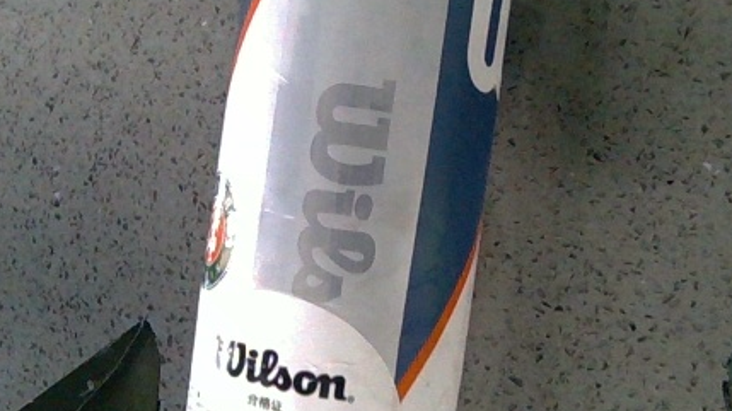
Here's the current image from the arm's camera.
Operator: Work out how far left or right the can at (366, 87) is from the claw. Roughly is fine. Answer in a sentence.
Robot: Measured left/right from the fingertips, the can sits 10mm to the left.
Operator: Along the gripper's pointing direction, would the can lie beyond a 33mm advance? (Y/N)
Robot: Y
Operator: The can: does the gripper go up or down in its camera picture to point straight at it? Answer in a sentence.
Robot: To line up on the can, the camera view shows the gripper should go up.
